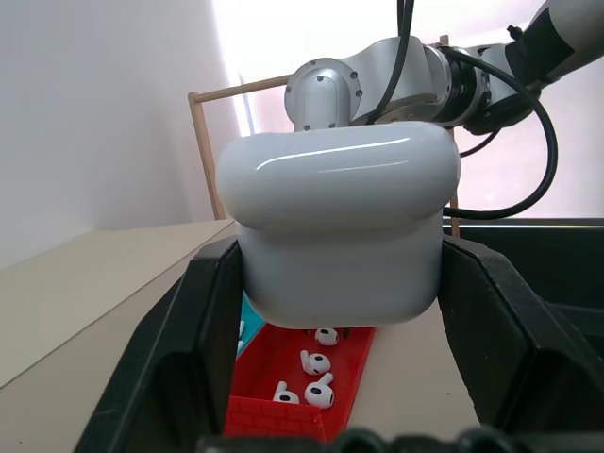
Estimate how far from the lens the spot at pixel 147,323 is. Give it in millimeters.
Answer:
65
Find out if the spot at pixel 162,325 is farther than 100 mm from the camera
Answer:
no
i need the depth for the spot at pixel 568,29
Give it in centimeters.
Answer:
26.0
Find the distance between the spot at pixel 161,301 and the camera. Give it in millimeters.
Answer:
69
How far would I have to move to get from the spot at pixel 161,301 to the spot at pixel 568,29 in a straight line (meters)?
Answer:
0.325
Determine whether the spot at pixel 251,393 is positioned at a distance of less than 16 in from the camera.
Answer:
yes
